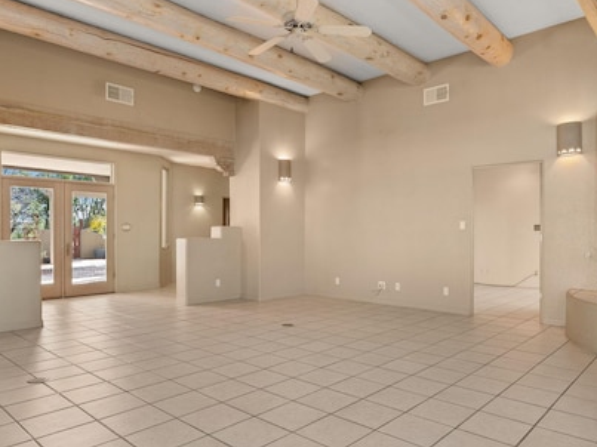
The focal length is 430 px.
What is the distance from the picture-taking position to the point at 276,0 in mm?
4499

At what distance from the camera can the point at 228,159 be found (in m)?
8.18

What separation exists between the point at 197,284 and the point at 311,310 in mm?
2064

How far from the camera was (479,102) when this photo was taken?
6190mm

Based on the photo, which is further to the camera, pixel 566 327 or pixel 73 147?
pixel 73 147

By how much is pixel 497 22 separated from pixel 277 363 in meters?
4.91

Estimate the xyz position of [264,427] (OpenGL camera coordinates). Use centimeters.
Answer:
(-21, -128, -269)

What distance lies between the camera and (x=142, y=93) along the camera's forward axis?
7.16 m

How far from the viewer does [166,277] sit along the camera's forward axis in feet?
33.2

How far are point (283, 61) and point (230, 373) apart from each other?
434 cm

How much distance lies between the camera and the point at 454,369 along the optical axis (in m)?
3.76

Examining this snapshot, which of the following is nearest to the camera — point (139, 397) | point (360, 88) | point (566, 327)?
point (139, 397)

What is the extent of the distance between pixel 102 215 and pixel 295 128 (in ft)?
13.6

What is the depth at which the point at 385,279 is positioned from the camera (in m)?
7.20

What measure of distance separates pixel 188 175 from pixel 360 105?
4673 millimetres

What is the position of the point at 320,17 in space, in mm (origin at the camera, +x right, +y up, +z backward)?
(264, 2317, -4983)

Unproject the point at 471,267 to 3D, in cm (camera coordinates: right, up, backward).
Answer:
(254, -64, -618)

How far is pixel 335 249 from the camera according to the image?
7.94 m

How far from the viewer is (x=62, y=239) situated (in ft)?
27.0

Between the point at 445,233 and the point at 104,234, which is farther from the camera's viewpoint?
the point at 104,234

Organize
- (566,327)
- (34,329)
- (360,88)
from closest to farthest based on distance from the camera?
(566,327)
(34,329)
(360,88)

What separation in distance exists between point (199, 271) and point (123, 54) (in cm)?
347
